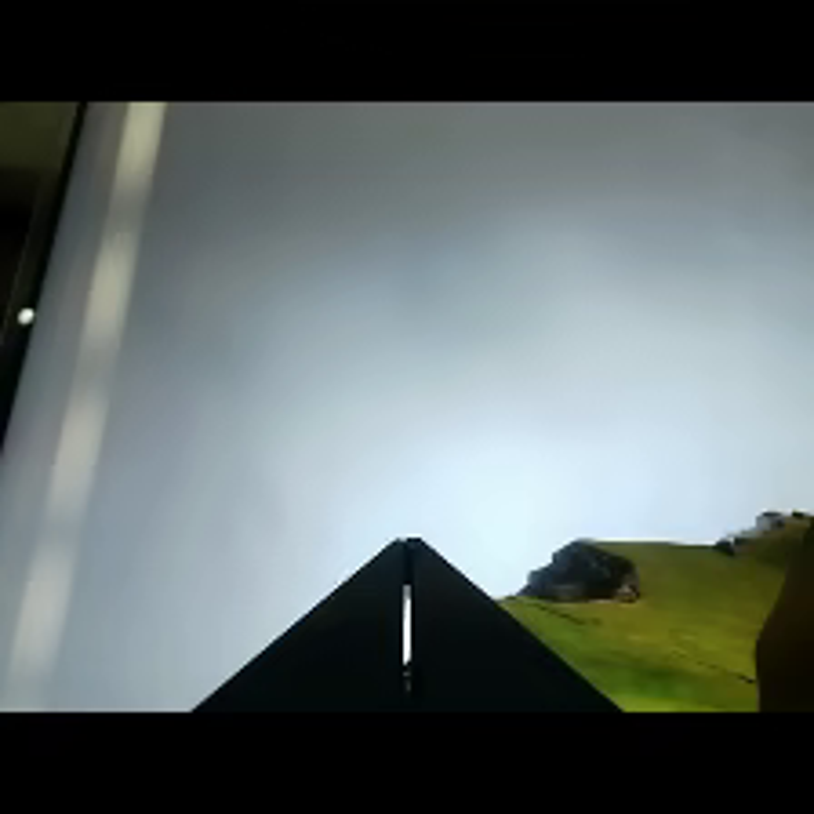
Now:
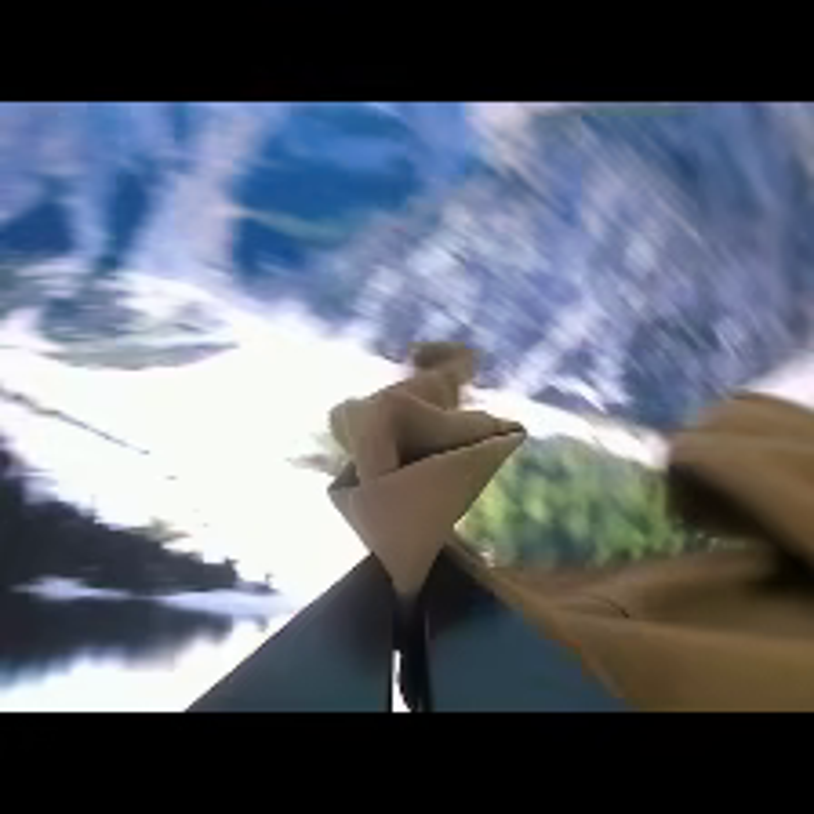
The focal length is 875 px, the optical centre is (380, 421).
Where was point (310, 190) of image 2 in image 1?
out of view
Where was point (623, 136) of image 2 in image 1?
out of view
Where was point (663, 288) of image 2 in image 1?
out of view
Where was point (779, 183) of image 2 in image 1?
out of view
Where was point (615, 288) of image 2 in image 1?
out of view
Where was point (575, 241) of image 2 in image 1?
out of view
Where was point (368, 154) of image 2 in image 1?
out of view
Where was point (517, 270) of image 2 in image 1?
out of view
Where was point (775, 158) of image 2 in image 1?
out of view
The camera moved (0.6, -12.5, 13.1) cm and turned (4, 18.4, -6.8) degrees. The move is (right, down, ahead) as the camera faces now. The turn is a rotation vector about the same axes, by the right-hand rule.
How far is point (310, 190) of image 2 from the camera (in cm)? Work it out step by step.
Same point in image 1: out of view, so can't triangulate
Estimated depth ~ 56.3 cm
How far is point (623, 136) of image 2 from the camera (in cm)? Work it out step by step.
Same point in image 1: out of view, so can't triangulate
Estimated depth ~ 58.5 cm
